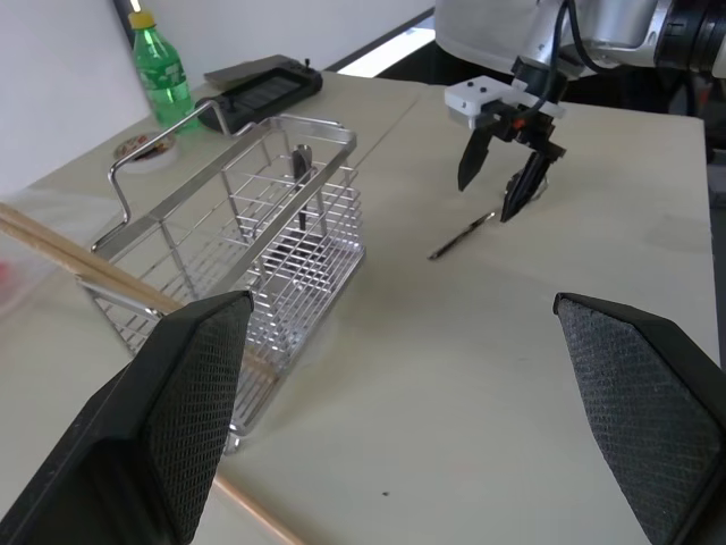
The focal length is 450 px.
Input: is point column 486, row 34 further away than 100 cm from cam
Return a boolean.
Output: False
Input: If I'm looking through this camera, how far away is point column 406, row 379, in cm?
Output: 33.2
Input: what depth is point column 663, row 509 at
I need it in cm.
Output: 6.7
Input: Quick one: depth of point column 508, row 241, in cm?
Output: 42.8
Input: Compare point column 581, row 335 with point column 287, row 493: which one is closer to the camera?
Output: point column 581, row 335
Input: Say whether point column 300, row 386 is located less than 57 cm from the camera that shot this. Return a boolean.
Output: True
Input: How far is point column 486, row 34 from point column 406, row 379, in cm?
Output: 66.8
